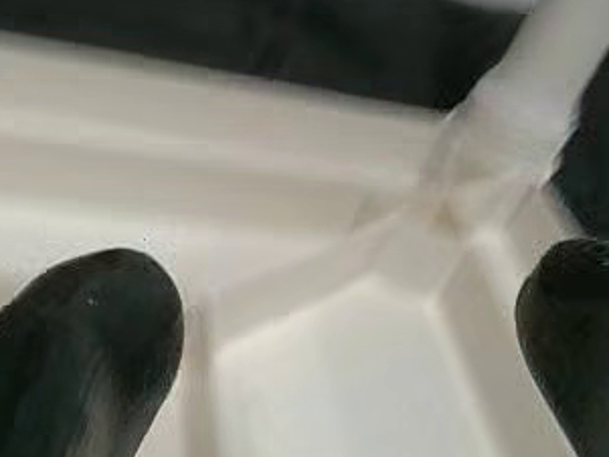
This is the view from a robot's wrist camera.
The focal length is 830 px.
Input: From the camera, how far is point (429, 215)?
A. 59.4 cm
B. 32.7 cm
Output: B
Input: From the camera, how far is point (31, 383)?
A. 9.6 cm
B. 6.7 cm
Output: B
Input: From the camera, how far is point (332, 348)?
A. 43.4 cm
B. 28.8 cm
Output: B
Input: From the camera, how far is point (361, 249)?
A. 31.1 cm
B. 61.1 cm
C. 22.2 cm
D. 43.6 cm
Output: A
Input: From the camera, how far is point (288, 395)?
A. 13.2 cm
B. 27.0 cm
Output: B
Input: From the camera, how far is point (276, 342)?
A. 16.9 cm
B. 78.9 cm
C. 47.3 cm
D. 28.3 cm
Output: D
